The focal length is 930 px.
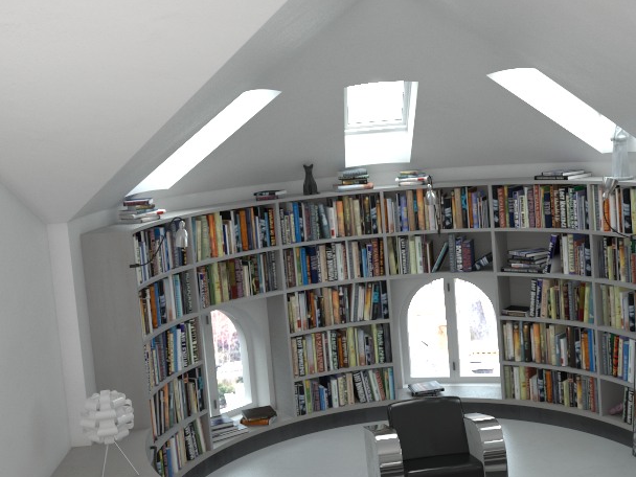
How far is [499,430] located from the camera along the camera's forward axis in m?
5.96

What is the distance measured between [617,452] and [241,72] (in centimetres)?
426

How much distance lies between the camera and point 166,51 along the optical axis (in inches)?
153

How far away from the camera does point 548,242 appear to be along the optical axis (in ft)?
25.8

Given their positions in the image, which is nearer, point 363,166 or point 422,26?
point 422,26

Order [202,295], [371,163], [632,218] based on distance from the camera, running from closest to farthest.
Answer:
[632,218]
[202,295]
[371,163]

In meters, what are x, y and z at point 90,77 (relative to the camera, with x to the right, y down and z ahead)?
(-1.00, -0.70, 4.06)

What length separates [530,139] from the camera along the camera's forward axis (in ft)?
24.6

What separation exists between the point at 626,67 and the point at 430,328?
28.0 metres

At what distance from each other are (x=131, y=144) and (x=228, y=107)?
2.20 metres

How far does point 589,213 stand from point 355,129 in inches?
84.8

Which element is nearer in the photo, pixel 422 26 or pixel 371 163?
pixel 422 26

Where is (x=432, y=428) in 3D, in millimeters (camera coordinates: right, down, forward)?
(780, 1290, 6346)

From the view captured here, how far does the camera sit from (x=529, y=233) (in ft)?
26.1

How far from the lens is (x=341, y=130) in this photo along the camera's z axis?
759 centimetres

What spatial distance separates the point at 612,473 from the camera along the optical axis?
669cm

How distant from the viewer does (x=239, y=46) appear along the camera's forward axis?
12.8 ft

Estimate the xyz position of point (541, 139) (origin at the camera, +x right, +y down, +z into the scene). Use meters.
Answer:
(1.80, -0.80, 7.43)

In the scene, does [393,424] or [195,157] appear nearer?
[393,424]

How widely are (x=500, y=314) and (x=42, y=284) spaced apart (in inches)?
154

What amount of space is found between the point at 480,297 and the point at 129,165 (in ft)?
93.0

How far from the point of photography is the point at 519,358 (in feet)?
25.9

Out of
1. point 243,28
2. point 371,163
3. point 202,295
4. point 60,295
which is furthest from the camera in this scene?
point 371,163
